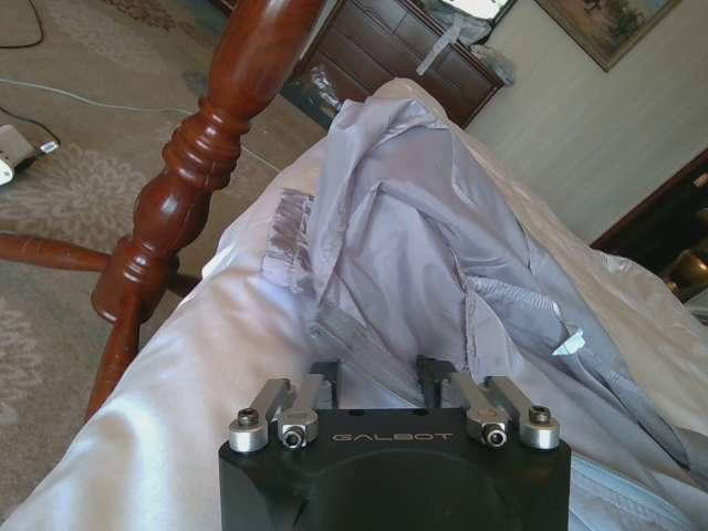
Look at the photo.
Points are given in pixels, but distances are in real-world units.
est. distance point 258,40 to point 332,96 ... 261 centimetres
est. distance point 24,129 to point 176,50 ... 129 centimetres
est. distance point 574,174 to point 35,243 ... 368 centimetres
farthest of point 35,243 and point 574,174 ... Point 574,174
